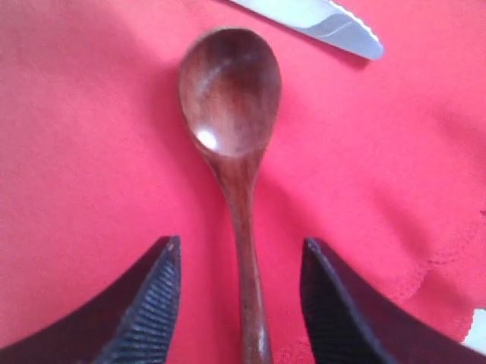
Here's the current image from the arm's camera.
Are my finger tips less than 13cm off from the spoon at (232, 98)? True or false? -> True
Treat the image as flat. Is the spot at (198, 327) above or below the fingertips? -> Below
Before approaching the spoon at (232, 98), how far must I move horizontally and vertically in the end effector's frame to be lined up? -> 0.5cm left; 4.4cm up
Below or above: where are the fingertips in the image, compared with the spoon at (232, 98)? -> Below
